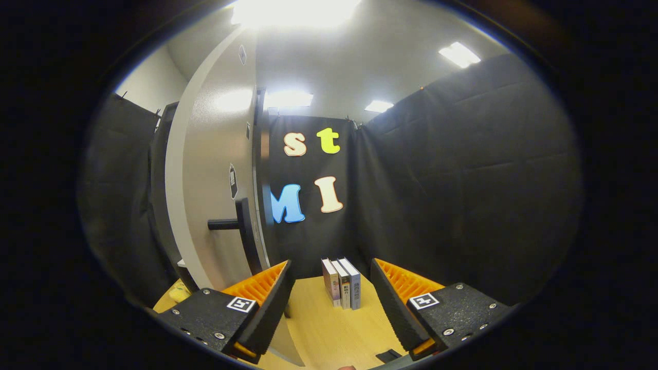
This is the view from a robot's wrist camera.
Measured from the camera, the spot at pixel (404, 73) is 163 centimetres away.
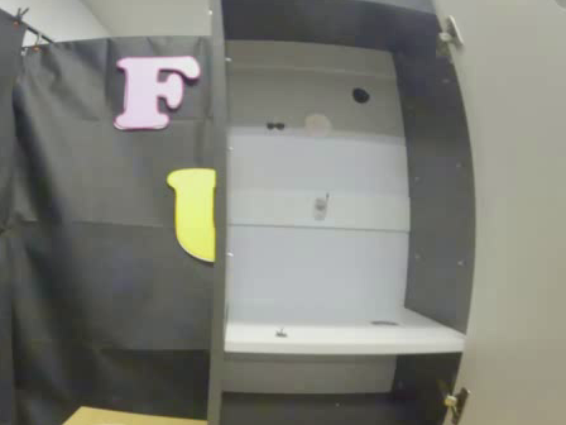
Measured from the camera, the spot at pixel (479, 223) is 61 centimetres away.
